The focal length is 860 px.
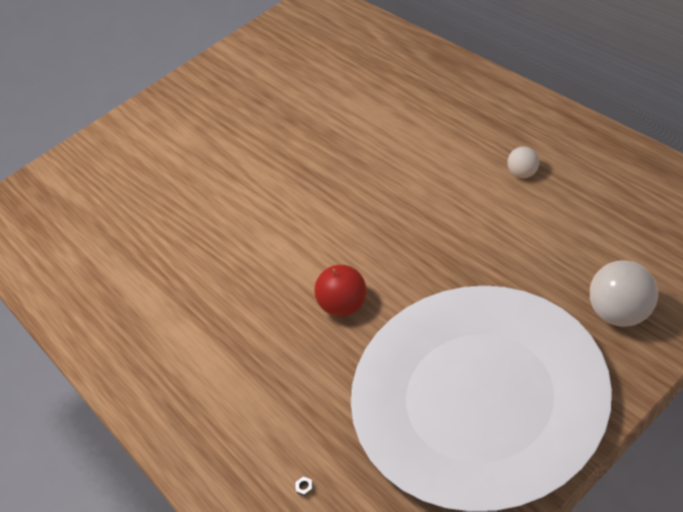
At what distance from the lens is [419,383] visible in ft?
3.005

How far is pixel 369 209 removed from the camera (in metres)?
1.103

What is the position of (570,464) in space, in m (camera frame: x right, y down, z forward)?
(0.219, 0.200, 0.809)

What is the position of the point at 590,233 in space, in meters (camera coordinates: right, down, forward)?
(0.296, -0.027, 1.007)

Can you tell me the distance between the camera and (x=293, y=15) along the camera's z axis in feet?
4.681

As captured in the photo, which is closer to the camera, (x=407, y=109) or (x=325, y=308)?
(x=325, y=308)

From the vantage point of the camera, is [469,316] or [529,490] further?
[469,316]

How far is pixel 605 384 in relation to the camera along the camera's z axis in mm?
854

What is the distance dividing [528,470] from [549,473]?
0.069 feet

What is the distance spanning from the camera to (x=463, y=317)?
3.124 ft

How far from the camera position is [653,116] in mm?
1201

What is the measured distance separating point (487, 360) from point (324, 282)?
201 millimetres

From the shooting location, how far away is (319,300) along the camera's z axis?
974mm

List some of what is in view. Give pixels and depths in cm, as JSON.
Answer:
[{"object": "ball", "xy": [522, 162], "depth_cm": 105.7}, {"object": "plate", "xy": [481, 398], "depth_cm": 88.9}]

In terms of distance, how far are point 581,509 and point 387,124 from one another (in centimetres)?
76.7

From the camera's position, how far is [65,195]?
123.9 cm

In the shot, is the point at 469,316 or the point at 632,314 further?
the point at 469,316

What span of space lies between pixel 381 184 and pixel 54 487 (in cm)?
101.7
